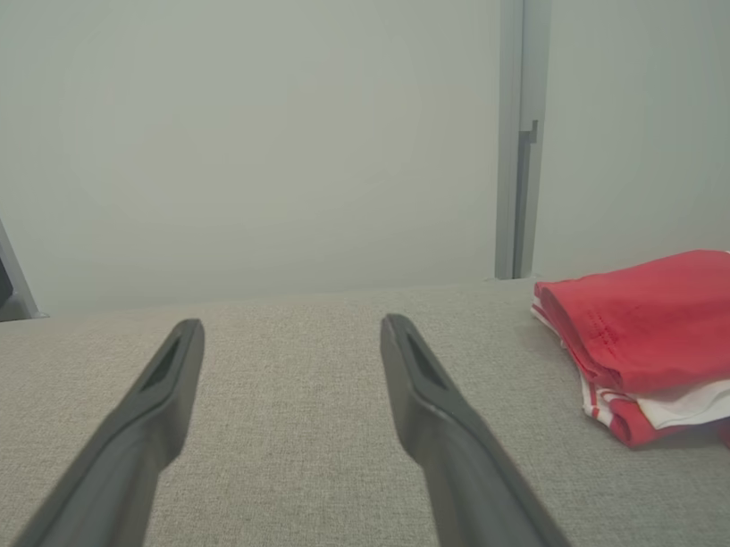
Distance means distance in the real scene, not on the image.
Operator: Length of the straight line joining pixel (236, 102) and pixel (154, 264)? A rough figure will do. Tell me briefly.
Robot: The distance of pixel (236, 102) from pixel (154, 264) is about 35 cm.
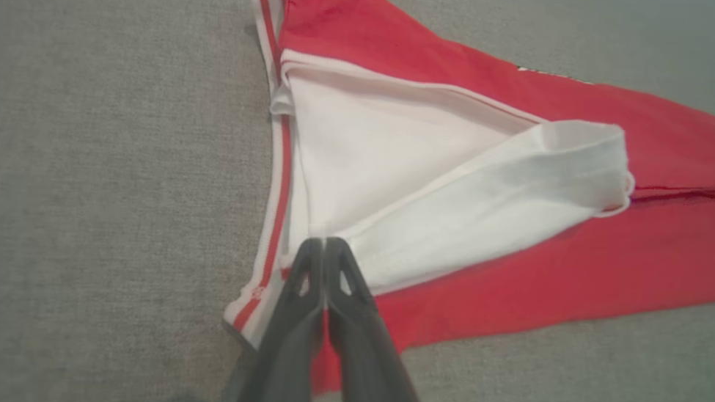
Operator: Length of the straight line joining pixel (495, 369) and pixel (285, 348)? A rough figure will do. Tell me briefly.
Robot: The distance of pixel (495, 369) from pixel (285, 348) is about 12 cm.
